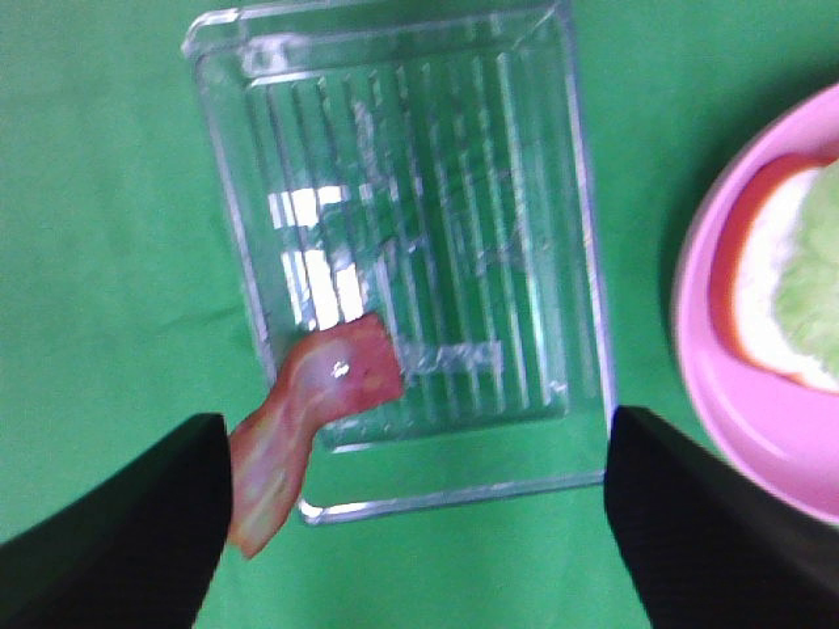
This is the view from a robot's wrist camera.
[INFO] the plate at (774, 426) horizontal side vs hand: Right
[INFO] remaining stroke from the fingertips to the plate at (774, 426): 14.8 cm
